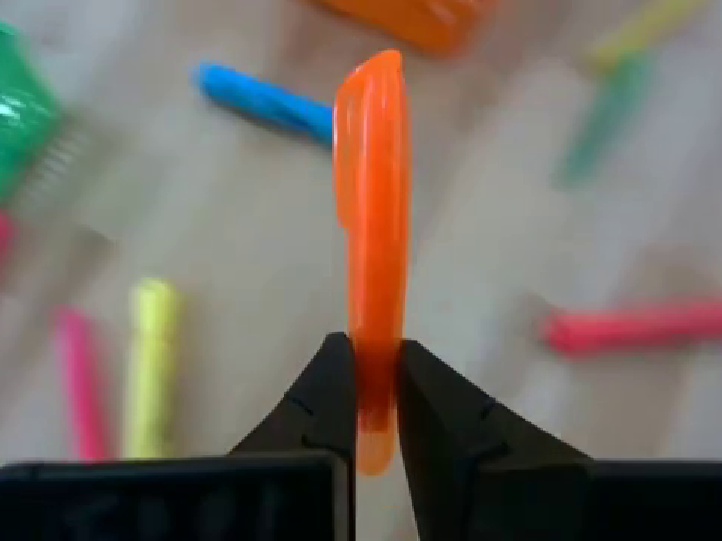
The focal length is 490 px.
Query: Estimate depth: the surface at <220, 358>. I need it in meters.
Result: It's roughly 0.238 meters from the lens.
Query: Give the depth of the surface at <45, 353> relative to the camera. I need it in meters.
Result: 0.242 meters from the camera.
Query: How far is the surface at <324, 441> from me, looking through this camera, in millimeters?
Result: About 62 millimeters from the camera.
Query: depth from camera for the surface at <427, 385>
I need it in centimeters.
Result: Its depth is about 8.1 centimeters.
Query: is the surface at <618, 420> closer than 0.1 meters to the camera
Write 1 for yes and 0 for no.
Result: 0
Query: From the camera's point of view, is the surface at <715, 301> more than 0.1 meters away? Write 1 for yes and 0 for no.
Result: 1
